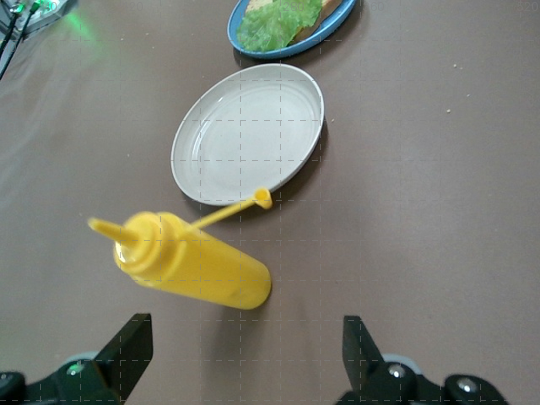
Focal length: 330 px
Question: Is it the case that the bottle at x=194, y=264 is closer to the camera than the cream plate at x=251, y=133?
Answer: yes

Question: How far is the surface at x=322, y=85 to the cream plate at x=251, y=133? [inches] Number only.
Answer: 4.1

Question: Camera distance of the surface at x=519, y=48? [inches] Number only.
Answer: 12.4

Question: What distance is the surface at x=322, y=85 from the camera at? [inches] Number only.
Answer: 15.6

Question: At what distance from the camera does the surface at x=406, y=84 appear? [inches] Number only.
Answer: 13.7

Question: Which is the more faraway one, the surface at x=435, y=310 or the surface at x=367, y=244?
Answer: surface at x=367, y=244

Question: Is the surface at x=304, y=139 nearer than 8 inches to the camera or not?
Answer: no

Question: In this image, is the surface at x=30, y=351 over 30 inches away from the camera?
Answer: no

